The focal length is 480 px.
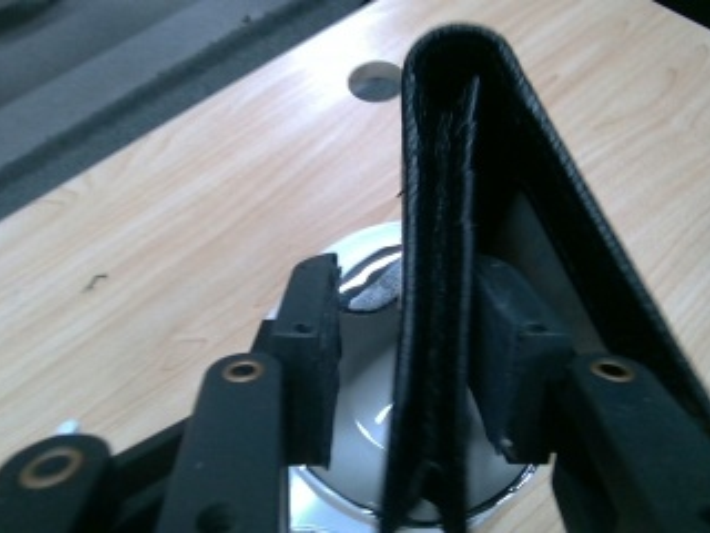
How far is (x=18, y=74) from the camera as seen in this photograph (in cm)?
132.1

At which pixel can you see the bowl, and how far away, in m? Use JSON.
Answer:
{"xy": [369, 258], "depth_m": 0.197}

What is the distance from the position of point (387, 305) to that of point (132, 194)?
264mm

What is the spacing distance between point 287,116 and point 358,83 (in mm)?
69

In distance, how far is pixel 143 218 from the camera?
35.5cm

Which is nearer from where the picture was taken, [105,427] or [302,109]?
[105,427]

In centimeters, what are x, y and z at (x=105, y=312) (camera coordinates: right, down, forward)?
(-16.8, 3.1, 32.2)

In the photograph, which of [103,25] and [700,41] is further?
[103,25]

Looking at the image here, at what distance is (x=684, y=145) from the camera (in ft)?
1.167

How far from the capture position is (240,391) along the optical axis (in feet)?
0.222

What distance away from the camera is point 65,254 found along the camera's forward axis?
1.134 ft

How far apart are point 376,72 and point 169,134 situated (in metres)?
0.183

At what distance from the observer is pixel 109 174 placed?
377mm

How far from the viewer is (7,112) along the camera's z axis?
4.129 feet

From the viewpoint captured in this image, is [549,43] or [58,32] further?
[58,32]

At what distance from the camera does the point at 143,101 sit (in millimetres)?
1249

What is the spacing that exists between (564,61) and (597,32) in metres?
0.049

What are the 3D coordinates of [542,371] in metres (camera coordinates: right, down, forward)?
(0.029, 0.016, 0.075)

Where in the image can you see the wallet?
[449, 223]
